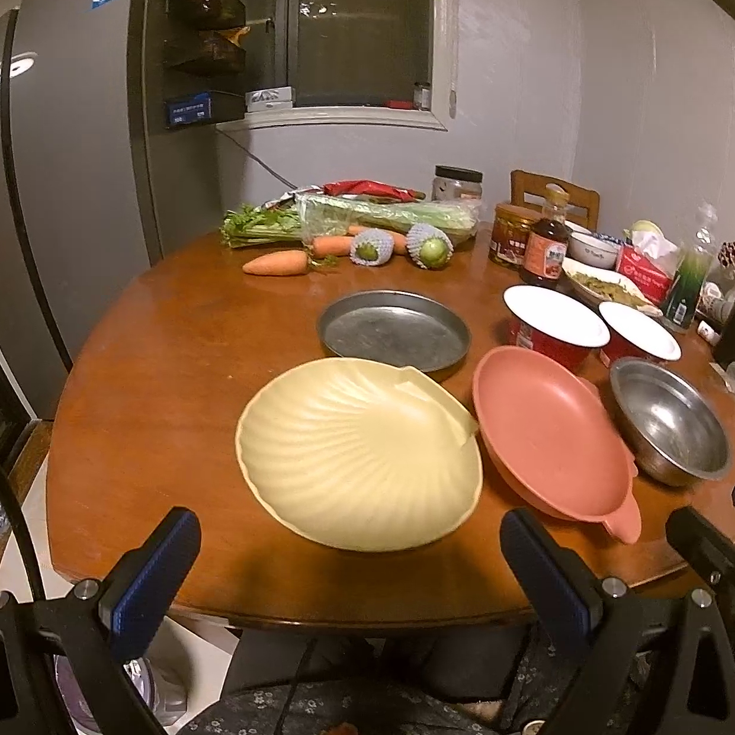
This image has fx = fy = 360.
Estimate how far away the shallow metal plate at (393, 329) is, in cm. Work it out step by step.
Physical span: about 14.3 cm
Opposite edges: (322, 311), (470, 347)
Apparent span = sqrt((470 - 322)^2 + (347 - 311)^2) = 152 px
Distance from the camera = focal length * physical span / apparent span = 360 * 14.3 / 152 = 33.9 cm
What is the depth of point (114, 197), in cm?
66.9
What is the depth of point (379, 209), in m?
0.483
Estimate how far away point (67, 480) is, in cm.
20.4
